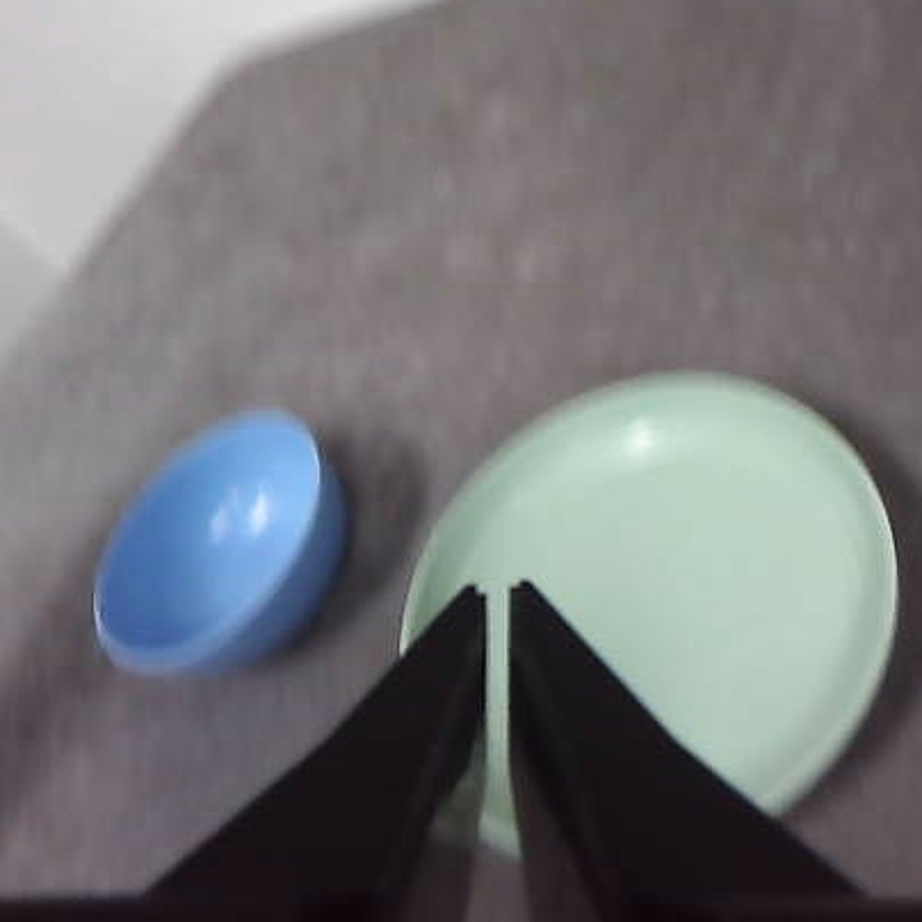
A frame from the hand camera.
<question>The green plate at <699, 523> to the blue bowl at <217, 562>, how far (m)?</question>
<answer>About 0.264 m, straight-line.</answer>
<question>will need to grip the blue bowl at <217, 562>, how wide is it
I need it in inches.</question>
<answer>About 5.3 in across.</answer>
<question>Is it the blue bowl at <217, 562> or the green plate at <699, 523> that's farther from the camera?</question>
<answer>The blue bowl is deeper.</answer>
